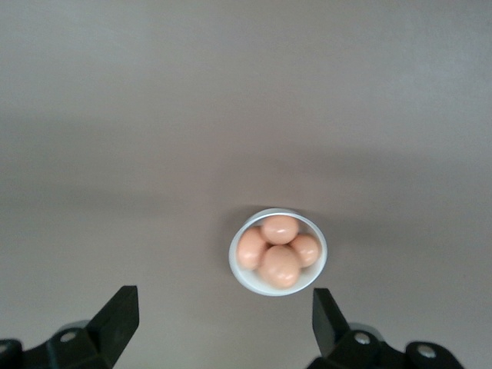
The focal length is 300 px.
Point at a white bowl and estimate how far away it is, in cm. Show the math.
Position in the image: (248, 278)
Opposite edges: (241, 229), (315, 278)
Apparent size = √((315 − 241)² + (278 − 229)²) = 89 px
Physical size ≈ 11.6 cm
Distance = focal length × physical size ÷ apparent size = 300 × 11.6 ÷ 89 = 39.1 cm
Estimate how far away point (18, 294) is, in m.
0.44
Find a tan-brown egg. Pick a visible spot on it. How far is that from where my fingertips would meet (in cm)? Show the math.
Where the fingertips would meet: at (228, 294), depth ≈ 16.4 cm
Tan-brown egg: at (304, 244), depth ≈ 37.3 cm
Ahead = object depth − fingertip depth = 37.3 − 16.4 = 20.9 cm
Right of the fingertips ≈ 8.2 cm
Down from the fingertips ≈ 1.3 cm
Straight-line distance = √(ahead² + right² + down²) = √(20.9² + 8.2² + 1.3²) = 22.5 cm
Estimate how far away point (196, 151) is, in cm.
37.6
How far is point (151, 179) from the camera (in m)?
0.39
